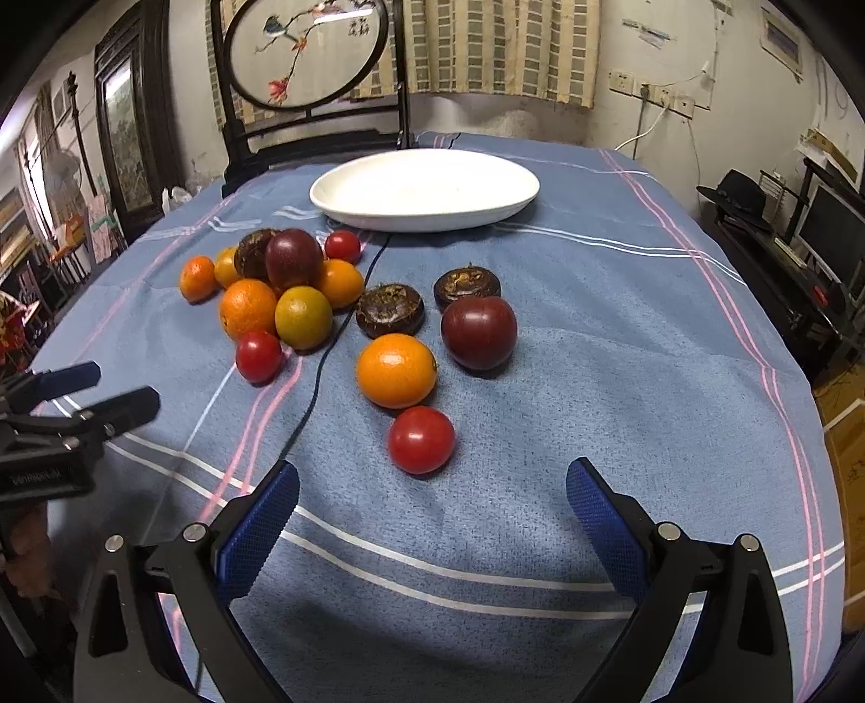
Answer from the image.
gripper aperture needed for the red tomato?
1.2 inches
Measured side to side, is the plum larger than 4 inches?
No
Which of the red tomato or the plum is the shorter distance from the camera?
The red tomato
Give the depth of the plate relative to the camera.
14.5 inches
